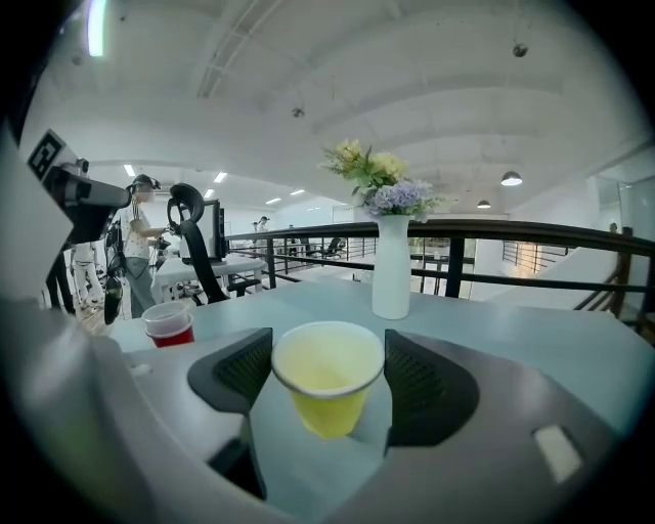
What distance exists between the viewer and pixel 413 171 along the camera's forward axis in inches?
167.80

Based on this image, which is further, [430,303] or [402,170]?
[430,303]

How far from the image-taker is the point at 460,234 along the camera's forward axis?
517mm

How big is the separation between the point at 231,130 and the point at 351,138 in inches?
111.14

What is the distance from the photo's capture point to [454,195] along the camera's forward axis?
14.060 ft

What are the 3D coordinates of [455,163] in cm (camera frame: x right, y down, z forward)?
(367.6, -272.5, 333.8)

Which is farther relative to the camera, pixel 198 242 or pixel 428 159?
pixel 428 159

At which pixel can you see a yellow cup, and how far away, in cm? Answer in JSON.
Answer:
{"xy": [330, 394], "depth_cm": 6.0}

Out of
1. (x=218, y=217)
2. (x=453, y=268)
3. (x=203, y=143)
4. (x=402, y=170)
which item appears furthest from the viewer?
(x=203, y=143)

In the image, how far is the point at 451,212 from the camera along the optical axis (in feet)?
15.914

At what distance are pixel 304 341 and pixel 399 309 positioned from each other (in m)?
0.323

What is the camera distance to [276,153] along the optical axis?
2.934 m

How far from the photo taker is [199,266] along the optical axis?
0.417m

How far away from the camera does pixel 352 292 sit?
539 mm

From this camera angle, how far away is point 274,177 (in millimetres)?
3168

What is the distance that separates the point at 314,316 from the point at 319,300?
0.108 metres

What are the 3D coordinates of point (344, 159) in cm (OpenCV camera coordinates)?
(3.2, -20.7, 29.6)

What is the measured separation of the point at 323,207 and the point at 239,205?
3.212m
